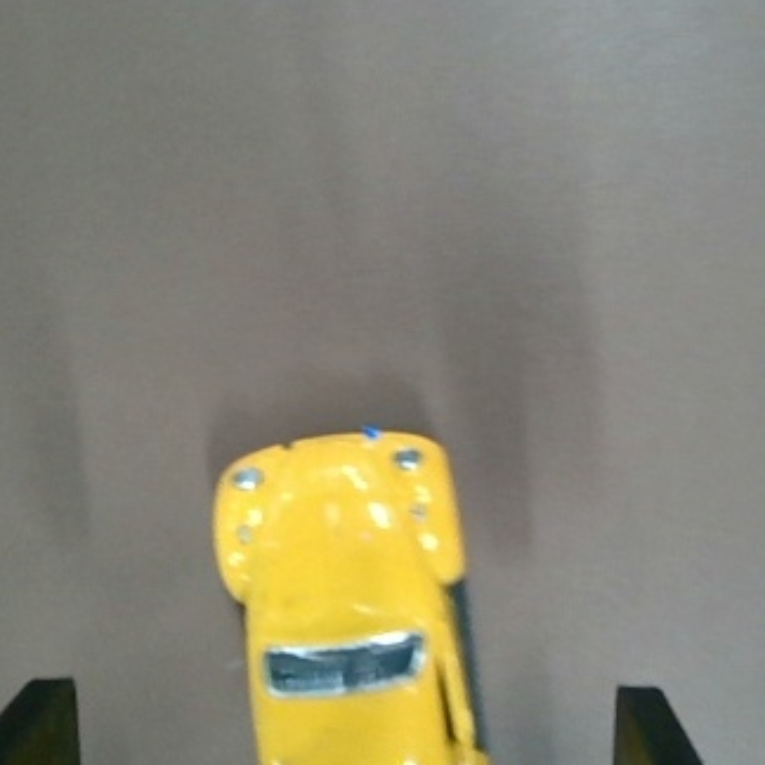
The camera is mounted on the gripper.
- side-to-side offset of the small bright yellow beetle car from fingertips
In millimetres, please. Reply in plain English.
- The lateral move that lines the hand up with the small bright yellow beetle car is 3mm left.
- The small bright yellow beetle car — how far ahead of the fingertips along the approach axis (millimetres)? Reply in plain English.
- The along-axis distance from the fingertips to the small bright yellow beetle car works out to 6mm.
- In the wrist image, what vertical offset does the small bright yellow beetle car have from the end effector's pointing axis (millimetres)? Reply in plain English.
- In the wrist view, the vertical jog that puts the tool tip in line with the small bright yellow beetle car is 31mm up.
